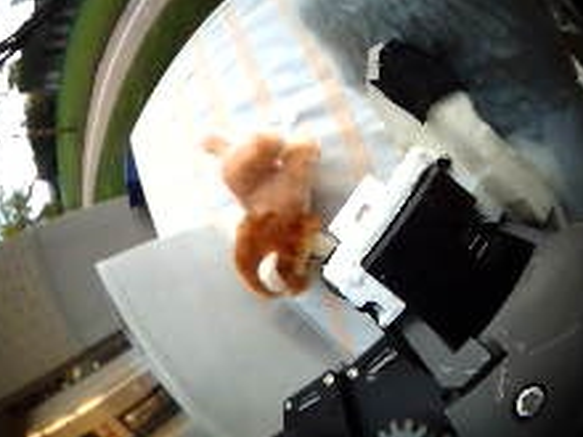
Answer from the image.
The distance from the camera to the spot at (144,146) is 33 cm.
Checking the spot at (168,356) against the spot at (213,51), the farther from the camera turns out to be the spot at (213,51).
Depth-wise, of the spot at (295,186) and the spot at (157,215), the nearer is the spot at (295,186).
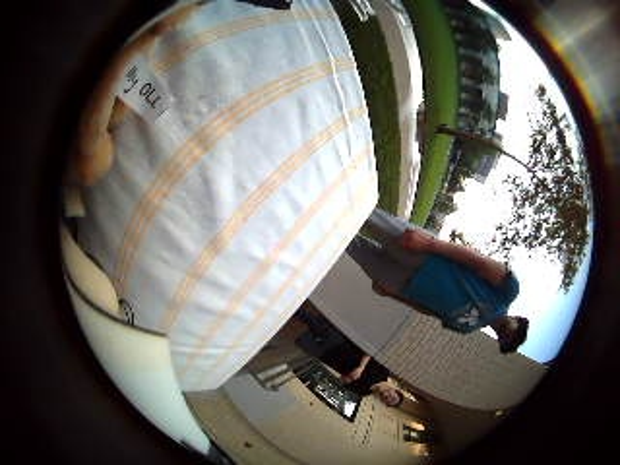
The distance from the camera to the spot at (330,241) is 24 cm.
Checking the spot at (431,132) against the spot at (450,185), the farther from the camera turns out to be the spot at (450,185).
Depth-wise, of the spot at (448,144) and the spot at (436,210), the nearer is the spot at (448,144).
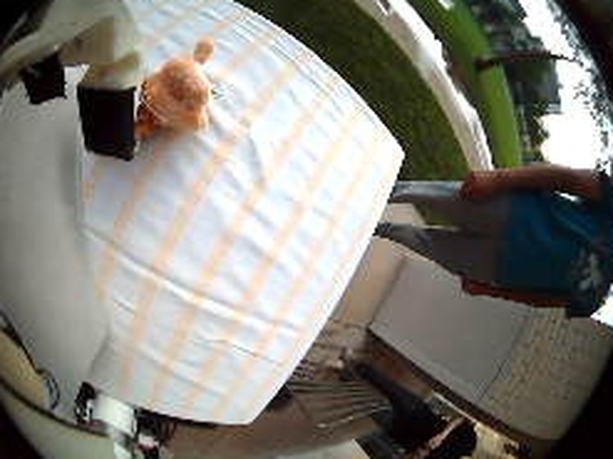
The distance from the camera to the spot at (313,65) is 23 cm.
Checking the spot at (338,112) against the spot at (197,63), the farther from the camera turns out to be the spot at (338,112).
Depth-wise, of the spot at (410,306) and the spot at (127,234), the nearer is the spot at (127,234).
